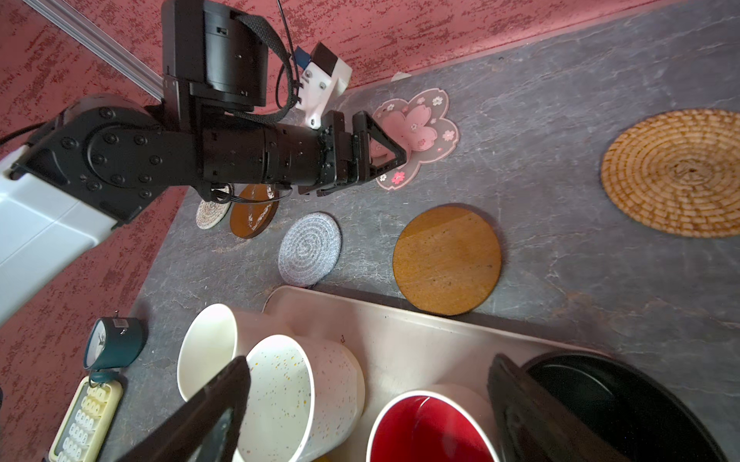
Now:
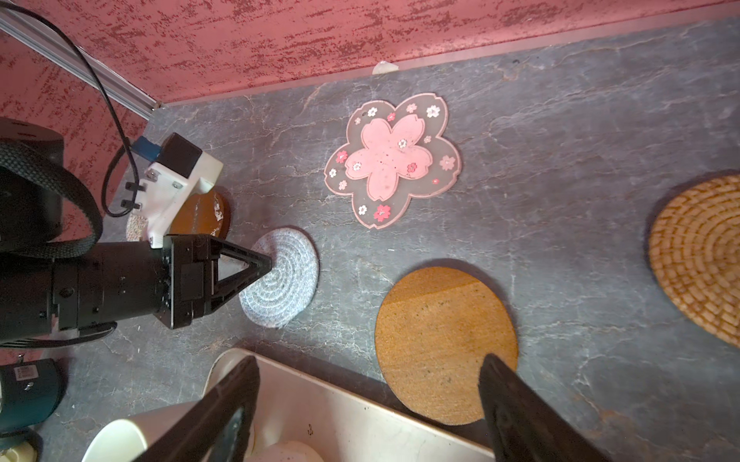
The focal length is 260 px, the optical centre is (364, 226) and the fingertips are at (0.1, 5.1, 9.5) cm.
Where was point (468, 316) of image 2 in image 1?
[464, 237]
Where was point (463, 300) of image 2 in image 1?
[460, 227]
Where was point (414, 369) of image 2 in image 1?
[423, 280]
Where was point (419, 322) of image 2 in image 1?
[426, 247]
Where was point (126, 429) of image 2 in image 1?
[217, 314]
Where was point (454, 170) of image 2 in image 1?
[454, 139]
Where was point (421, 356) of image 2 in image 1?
[428, 270]
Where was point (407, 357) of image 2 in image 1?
[417, 272]
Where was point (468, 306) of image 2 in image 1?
[463, 231]
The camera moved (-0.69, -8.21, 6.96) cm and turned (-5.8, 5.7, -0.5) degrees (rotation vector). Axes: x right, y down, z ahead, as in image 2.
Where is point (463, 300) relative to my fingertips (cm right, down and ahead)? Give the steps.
Match in image 1: (460, 227)
Lens distortion: small
With the camera's turn undone = (460, 227) rotated by (5.8, -5.7, 0.5) degrees = (432, 202)
Disparity in y = 202 - 300 = -98 px
Pixels from centre = 202 - 226 = -24 px
Depth = (focal length * move down - pixels from centre * move ahead) / disparity = (260 * (-8.21) - (-24) * 6.96) / (-98) = (-2134.6 - (-167.04)) / (-98) = -1967.56 / (-98) = 20.1 cm
Right of the camera: about 7.6 cm
Down from the camera: about 5.4 cm
From the fingertips = (right, down, depth) - fingertips = (7.6, 5.4, 20.1) - (0.1, 5.1, 9.5) = (7.5, 0.3, 10.6) cm
Would the fingertips close on that exact spot? no
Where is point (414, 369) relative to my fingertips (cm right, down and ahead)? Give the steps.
Match in image 1: (423, 280)
Lens distortion: small
With the camera's turn undone = (423, 280) rotated by (5.8, -5.7, 0.5) degrees = (395, 253)
Disparity in y = 253 - 369 = -116 px
Pixels from centre = 253 - 226 = 27 px
Depth = (focal length * move down - pixels from centre * move ahead) / disparity = (260 * (-8.21) - 27 * 6.96) / (-116) = (-2134.6 - 187.92) / (-116) = -2322.52 / (-116) = 20.0 cm
Right of the camera: about 3.9 cm
Down from the camera: about 10.3 cm
From the fingertips = (right, down, depth) - fingertips = (3.9, 10.3, 20.0) - (0.1, 5.1, 9.5) = (3.8, 5.2, 10.5) cm
Would the fingertips close on that exact spot? no
